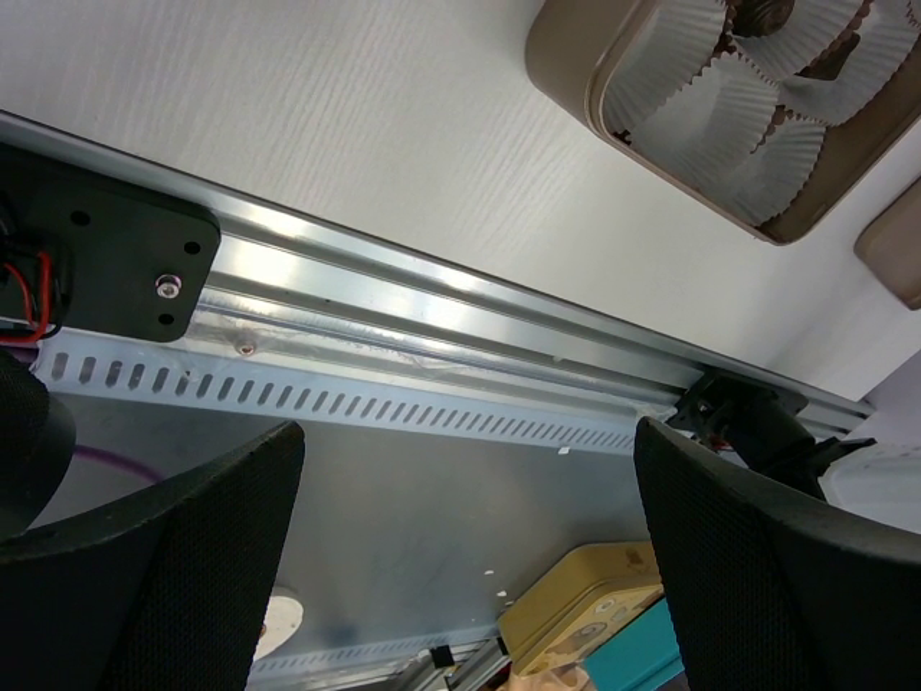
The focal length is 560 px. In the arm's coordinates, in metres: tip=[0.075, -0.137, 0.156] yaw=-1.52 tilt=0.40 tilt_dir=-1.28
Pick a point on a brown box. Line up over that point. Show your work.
Brown box: at (580, 39)
Going straight down, the gripper lands at: (338, 170)
Error right in the picture ≈ 0.094 m
Error up in the picture ≈ 0.051 m
Picture right, in the arm's axes = (cos(yaw), sin(yaw)) = (cos(-1.52), sin(-1.52)) = (0.051, -0.999)
Picture up, in the arm's axes = (-sin(yaw), cos(yaw)) = (0.999, 0.051)
Move = error right × picture right + error up × picture up = 0.094 × (0.051, -0.999) + 0.051 × (0.999, 0.051) = (0.056, -0.091) m
Goal = tip + move = (0.075, -0.137) + (0.056, -0.091) = (0.131, -0.228) m
Distance to move = √(0.056² + (-0.091)²) = 0.107 m
Lined up before the move (within 0.02 m)? 0.107 ≥ 0.02, so no
